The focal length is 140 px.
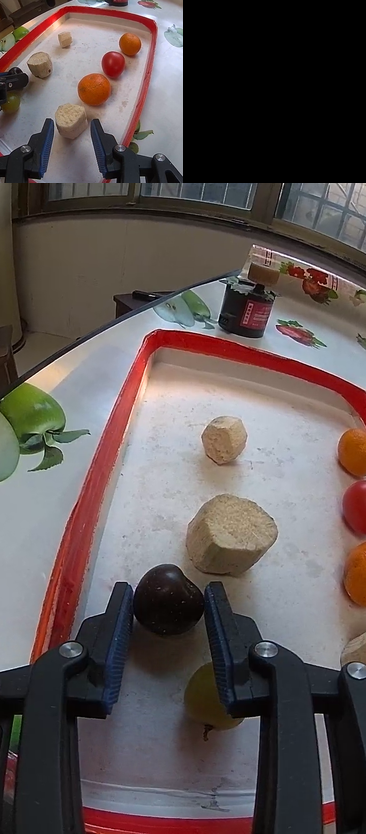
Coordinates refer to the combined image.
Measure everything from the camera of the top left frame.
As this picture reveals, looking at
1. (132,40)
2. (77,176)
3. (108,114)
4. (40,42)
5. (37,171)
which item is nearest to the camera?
(37,171)

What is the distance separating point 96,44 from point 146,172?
0.20 meters

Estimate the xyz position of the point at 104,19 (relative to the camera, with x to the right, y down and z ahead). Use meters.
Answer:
(0.032, -0.148, 0.261)

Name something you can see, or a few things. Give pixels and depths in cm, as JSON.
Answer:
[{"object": "green fruit", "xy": [10, 103], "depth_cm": 14.3}, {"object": "beige cut block", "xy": [71, 121], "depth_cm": 11.8}, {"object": "tomato", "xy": [113, 64], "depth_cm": 16.4}, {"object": "tray", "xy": [147, 71], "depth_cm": 16.0}]

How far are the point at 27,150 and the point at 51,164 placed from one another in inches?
2.58

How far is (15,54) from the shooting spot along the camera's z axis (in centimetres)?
19.9

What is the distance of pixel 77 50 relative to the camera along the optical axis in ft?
0.71

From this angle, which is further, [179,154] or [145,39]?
[145,39]

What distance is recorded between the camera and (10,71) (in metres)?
0.17

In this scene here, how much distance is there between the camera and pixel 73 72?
190 millimetres

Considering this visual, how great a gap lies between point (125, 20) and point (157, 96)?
6.54 inches

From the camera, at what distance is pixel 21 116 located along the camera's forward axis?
0.15 metres

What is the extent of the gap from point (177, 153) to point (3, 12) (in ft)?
7.03

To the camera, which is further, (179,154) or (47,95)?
(47,95)

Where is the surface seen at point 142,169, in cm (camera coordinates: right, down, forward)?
(3.2, 4.6, 6.9)

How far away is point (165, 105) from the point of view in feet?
0.51

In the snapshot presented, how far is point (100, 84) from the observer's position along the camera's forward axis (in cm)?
14.2

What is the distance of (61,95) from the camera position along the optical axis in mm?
171
